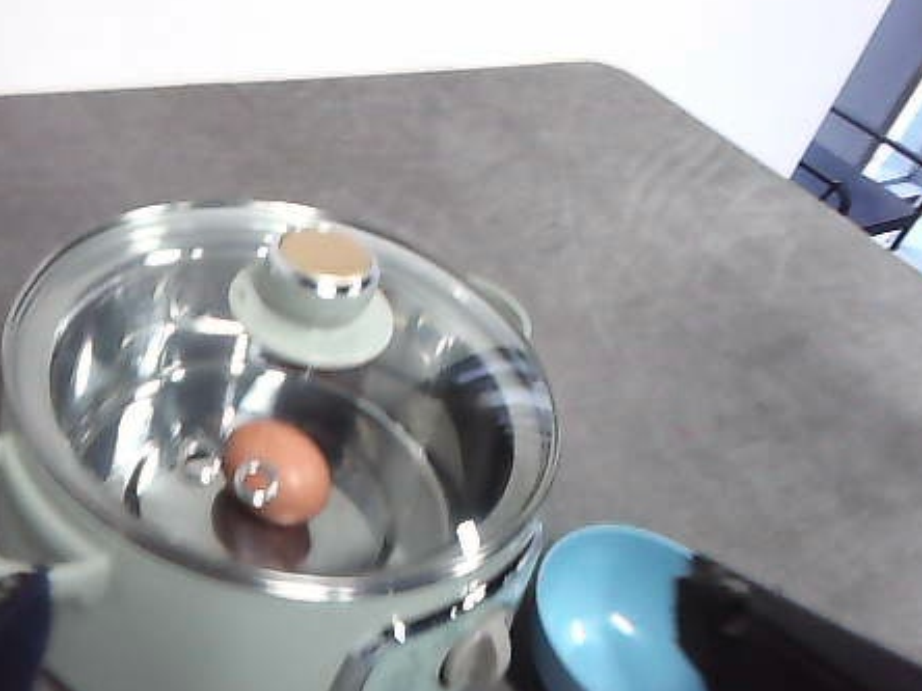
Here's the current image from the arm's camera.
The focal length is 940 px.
Question: If a sorter got both items wrong, which would it have put in the 'small' bin: the lid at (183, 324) or the brown egg at (277, 472)?
Answer: the lid

Question: If a slot were just wide enough for the lid to pass through, could the brown egg at (277, 472) pass through it too?
Answer: yes

Question: Trimming the image upward from its lower edge, which of the lid or the brown egg at (277, 472) is the last to be trimmed off?
Answer: the lid

